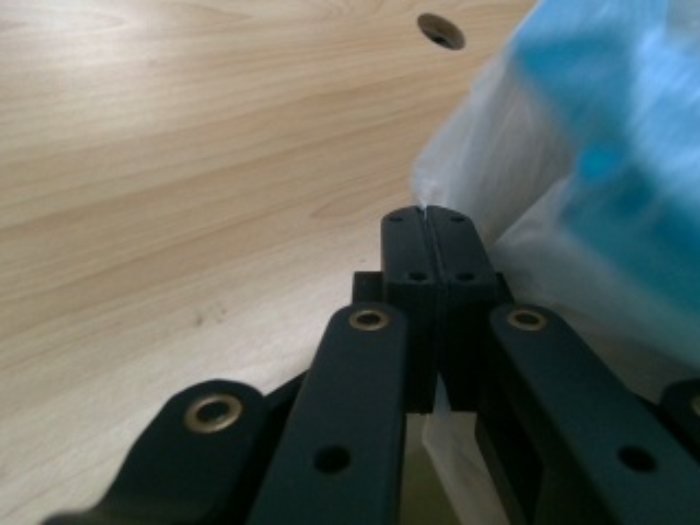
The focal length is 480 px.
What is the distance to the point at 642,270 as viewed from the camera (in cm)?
7.8

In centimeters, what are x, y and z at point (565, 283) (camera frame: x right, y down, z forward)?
(4.3, 0.4, 9.2)

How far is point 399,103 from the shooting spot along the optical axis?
34.7 cm

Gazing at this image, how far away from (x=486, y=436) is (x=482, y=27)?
466 mm

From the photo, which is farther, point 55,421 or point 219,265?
point 219,265

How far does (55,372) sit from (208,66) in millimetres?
202

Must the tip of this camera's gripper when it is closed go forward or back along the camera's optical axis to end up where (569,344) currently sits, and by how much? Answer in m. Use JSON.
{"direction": "back", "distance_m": 0.040}

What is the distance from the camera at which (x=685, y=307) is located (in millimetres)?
74

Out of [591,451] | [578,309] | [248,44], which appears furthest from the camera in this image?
[248,44]

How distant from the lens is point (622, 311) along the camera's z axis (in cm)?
8.3

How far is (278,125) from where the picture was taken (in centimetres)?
29.8

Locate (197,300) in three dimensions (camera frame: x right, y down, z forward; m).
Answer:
(-0.070, 0.018, 0.226)

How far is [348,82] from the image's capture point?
0.342 meters

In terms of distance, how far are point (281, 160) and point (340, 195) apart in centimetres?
4.0

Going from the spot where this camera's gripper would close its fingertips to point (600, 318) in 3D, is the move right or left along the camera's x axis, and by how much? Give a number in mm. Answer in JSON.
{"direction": "right", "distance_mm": 34}

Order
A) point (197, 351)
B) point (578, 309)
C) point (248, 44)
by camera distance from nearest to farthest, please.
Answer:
point (578, 309)
point (197, 351)
point (248, 44)

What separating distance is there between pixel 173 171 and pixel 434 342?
0.212 m

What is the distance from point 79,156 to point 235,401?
22.8cm

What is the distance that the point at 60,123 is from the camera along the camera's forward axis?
9.94 inches

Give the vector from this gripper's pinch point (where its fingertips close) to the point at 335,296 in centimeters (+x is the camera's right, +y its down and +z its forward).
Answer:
(-2.2, 2.2, 14.2)

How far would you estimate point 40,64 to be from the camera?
0.268 meters

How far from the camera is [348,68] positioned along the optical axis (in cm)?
35.0

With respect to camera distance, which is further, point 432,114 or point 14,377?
point 432,114

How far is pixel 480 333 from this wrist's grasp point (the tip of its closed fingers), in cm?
2.9

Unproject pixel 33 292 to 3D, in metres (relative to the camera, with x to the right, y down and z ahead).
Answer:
(-0.130, 0.012, 0.208)

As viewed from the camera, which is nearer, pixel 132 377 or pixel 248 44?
pixel 132 377
